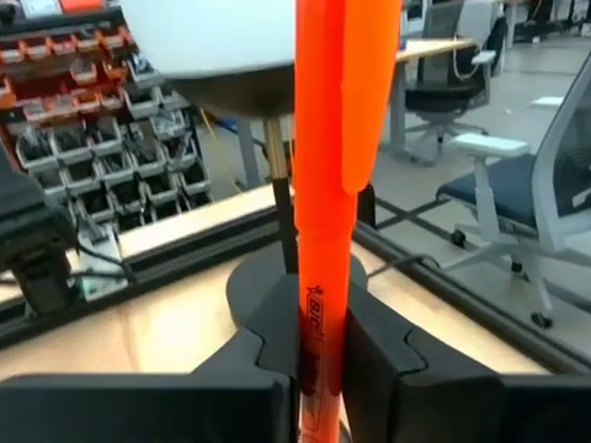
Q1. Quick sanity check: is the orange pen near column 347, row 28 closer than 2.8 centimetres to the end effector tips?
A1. No.

